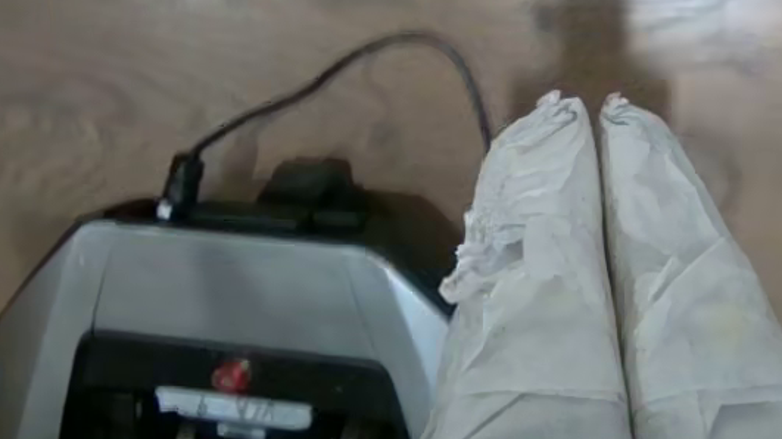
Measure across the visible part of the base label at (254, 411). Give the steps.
Actual size ≈ 13.3 cm
Endpoints: (157, 400), (313, 418)
Size in pixels = √((313 - 157)² + (418 - 400)²) = 157 px
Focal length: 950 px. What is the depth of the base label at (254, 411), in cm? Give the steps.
Depth = focal length × actual size / size in pixels = 950 × 13.3 / 157 = 80.5 cm
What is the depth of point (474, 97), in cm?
92.2
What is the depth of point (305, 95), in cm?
94.9
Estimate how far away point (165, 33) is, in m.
0.96
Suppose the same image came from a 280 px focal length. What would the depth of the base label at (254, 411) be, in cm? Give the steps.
Depth = focal length × actual size / size in pixels = 280 × 13.3 / 157 = 23.7 cm
